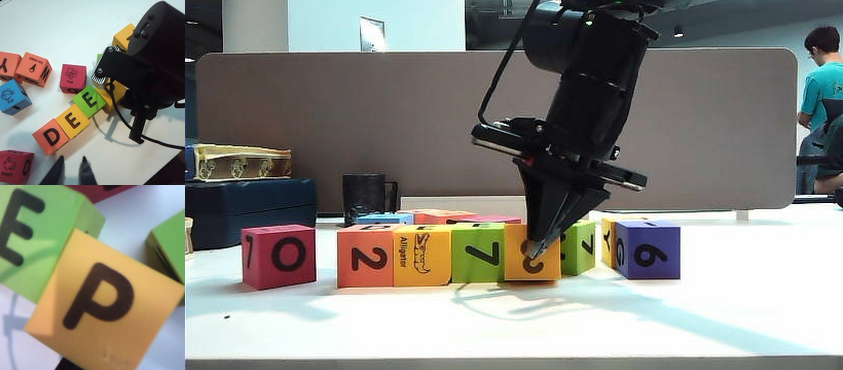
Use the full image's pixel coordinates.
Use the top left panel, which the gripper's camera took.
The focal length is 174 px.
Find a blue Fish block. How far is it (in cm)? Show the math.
Location: (11, 96)
Opposite edges: (3, 84), (19, 111)
Apparent span = sqrt((19 - 3)^2 + (111 - 84)^2) = 31 px
Physical span ≈ 6.6 cm
Depth = focal length * physical span / apparent span = 174 * 6.6 / 31 = 37.0 cm
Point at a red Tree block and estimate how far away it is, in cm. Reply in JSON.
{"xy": [73, 78], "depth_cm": 36.0}
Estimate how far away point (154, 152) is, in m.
0.373
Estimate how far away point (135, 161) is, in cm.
36.8
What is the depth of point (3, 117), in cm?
38.9
